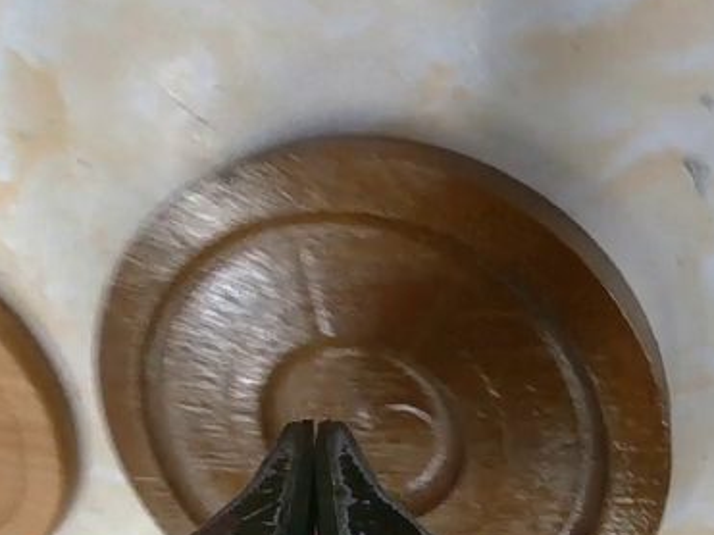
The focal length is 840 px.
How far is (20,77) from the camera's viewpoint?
159 mm

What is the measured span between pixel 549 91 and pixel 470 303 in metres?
0.035

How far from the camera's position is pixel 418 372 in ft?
0.474

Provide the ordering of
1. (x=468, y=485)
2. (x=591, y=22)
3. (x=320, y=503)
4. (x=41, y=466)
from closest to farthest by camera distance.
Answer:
(x=320, y=503)
(x=591, y=22)
(x=468, y=485)
(x=41, y=466)

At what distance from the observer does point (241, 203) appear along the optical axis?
144 mm

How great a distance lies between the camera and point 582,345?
13.4 centimetres

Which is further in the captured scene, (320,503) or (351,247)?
(351,247)

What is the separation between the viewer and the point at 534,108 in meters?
0.132

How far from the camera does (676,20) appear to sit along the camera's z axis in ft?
0.398

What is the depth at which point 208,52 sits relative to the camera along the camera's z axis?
14.5cm

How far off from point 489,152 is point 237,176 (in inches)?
1.67

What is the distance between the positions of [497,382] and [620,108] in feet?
0.156

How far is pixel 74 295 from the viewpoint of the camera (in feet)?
0.575

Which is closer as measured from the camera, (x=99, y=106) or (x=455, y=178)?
(x=455, y=178)

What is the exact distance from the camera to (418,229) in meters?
0.136

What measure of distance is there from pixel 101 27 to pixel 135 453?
8.4cm

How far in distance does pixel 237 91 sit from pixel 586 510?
0.095 m

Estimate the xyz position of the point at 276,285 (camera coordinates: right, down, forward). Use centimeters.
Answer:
(-1.4, 0.3, 14.7)

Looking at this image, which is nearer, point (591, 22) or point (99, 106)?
point (591, 22)

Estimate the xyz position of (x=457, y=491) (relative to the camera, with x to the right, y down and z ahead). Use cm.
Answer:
(1.8, 4.1, 15.0)

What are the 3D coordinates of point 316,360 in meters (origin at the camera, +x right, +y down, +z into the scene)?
(-0.007, 0.017, 0.149)

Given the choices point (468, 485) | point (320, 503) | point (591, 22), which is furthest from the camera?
point (468, 485)

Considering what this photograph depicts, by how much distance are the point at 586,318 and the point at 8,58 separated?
0.115 m
